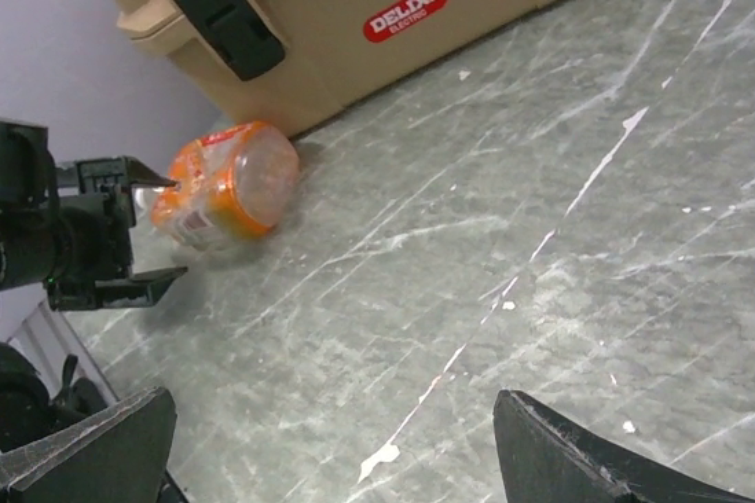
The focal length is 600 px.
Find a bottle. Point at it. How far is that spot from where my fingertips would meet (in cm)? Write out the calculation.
Where the fingertips would meet: at (334, 402), depth ≈ 14.9 cm
Bottle: at (228, 182), depth ≈ 53.3 cm
Ahead = object depth - fingertip depth = 53.3 - 14.9 = 38.4 cm
Right of the fingertips ≈ -10.9 cm
Down from the fingertips ≈ -14.8 cm
Straight-line distance = √(ahead² + right² + down²) = √(38.4² + (-10.9)² + (-14.8)²) = 42.6 cm
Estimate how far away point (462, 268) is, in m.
0.433
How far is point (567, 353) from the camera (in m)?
0.359
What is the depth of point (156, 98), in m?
0.714
